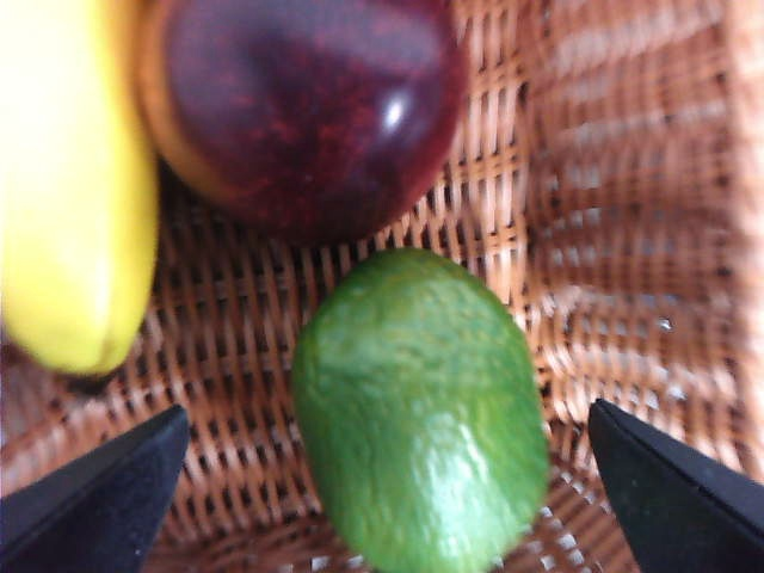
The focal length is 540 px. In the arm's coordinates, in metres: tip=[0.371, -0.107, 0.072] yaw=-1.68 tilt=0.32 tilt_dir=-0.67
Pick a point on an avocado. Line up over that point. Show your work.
Avocado: at (418, 407)
Going straight down, the gripper lands at: (395, 417)
Gap right in the picture ≈ 0.000 m
Gap up in the picture ≈ 0.010 m
Picture right, in the arm's axes = (cos(yaw), sin(yaw)) = (cos(-1.68), sin(-1.68)) = (-0.109, -0.994)
Picture up, in the arm's axes = (-sin(yaw), cos(yaw)) = (0.994, -0.109)
Move = gap right · picture right + gap up · picture up = 0.000 · (-0.109, -0.994) + 0.010 · (0.994, -0.109) = (0.010, -0.001) m
New position = tip + move = (0.371, -0.107) + (0.010, -0.001) = (0.381, -0.108) m
Length of the move = √(0.010² + (-0.001)²) = 0.010 m
Lined up already (within 0.02 m)? 0.010 < 0.02, so yes
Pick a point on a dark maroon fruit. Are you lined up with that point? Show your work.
Dark maroon fruit: at (312, 108)
Going straight down, the gripper lands at: (395, 417)
Gap right in the picture ≈ -0.018 m
Gap up in the picture ≈ 0.064 m
Picture right, in the arm's axes = (cos(yaw), sin(yaw)) = (cos(-1.68), sin(-1.68)) = (-0.109, -0.994)
Picture up, in the arm's axes = (-sin(yaw), cos(yaw)) = (0.994, -0.109)
Move = gap right · picture right + gap up · picture up = -0.018 · (-0.109, -0.994) + 0.064 · (0.994, -0.109) = (0.066, 0.011) m
New position = tip + move = (0.371, -0.107) + (0.066, 0.011) = (0.437, -0.096) m
Length of the move = √(0.066² + 0.011²) = 0.067 m
Lined up (within 0.02 m)? 0.067 ≥ 0.02, so no
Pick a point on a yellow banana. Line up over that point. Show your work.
Yellow banana: at (72, 179)
Going straight down, the gripper lands at: (395, 417)
Gap right in the picture ≈ -0.064 m
Gap up in the picture ≈ 0.052 m
Picture right, in the arm's axes = (cos(yaw), sin(yaw)) = (cos(-1.68), sin(-1.68)) = (-0.109, -0.994)
Picture up, in the arm's axes = (-sin(yaw), cos(yaw)) = (0.994, -0.109)
Move = gap right · picture right + gap up · picture up = -0.064 · (-0.109, -0.994) + 0.052 · (0.994, -0.109) = (0.059, 0.058) m
New position = tip + move = (0.371, -0.107) + (0.059, 0.058) = (0.430, -0.049) m
Length of the move = √(0.059² + 0.058²) = 0.083 m
Lined up already (within 0.02 m)? 0.083 ≥ 0.02, so no
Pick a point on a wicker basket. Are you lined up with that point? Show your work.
Wicker basket: at (633, 215)
Going straight down, the gripper lands at: (395, 417)
Gap right in the picture ≈ 0.065 m
Gap up in the picture ≈ 0.046 m
Picture right, in the arm's axes = (cos(yaw), sin(yaw)) = (cos(-1.68), sin(-1.68)) = (-0.109, -0.994)
Picture up, in the arm's axes = (-sin(yaw), cos(yaw)) = (0.994, -0.109)
Move = gap right · picture right + gap up · picture up = 0.065 · (-0.109, -0.994) + 0.046 · (0.994, -0.109) = (0.039, -0.070) m
New position = tip + move = (0.371, -0.107) + (0.039, -0.070) = (0.410, -0.177) m
Length of the move = √(0.039² + (-0.070)²) = 0.080 m
Lined up (within 0.02 m)? 0.080 ≥ 0.02, so no
